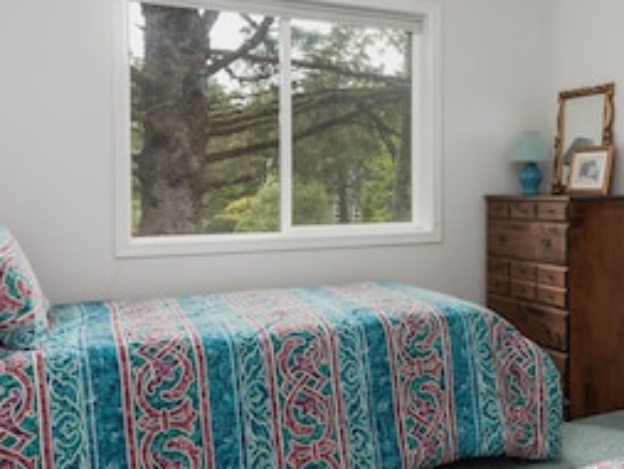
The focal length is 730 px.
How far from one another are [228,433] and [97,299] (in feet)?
4.12

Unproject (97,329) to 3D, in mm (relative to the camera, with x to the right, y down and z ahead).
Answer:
(-708, 321, 2722)

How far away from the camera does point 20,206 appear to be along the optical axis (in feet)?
11.2

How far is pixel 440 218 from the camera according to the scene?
3.97 metres

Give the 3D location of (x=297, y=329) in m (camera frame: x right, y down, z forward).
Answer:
(-0.03, 0.33, 2.67)

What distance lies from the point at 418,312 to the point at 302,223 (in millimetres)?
1207

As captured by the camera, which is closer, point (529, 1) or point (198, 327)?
point (198, 327)

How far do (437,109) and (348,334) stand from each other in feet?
5.62

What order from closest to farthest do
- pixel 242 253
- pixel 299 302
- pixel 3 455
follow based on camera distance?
pixel 3 455
pixel 299 302
pixel 242 253

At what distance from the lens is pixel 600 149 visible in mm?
3664

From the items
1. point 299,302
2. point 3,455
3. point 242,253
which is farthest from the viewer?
point 242,253

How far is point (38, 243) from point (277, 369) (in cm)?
141

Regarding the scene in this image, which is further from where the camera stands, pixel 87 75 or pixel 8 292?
pixel 87 75

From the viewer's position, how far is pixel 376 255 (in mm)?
3891

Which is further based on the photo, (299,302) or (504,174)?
(504,174)

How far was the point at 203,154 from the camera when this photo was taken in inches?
149

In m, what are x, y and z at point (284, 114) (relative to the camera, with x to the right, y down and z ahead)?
(-0.12, -0.62, 3.85)

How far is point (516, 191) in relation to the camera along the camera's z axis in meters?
4.15

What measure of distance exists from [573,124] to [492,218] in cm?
70

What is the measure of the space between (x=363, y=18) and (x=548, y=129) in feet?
4.12

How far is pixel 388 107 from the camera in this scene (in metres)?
4.05

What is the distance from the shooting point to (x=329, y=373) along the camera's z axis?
2656 mm

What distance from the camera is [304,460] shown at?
2609 mm
